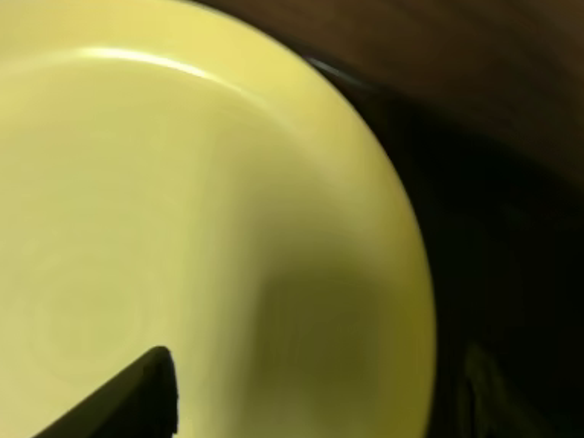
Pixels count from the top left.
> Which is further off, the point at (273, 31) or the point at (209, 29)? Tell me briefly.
The point at (273, 31).
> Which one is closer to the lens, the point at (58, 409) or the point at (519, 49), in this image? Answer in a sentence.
I'd say the point at (58, 409).
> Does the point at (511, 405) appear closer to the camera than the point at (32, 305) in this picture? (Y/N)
Y
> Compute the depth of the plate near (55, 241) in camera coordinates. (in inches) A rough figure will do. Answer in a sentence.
It's 6 inches away.
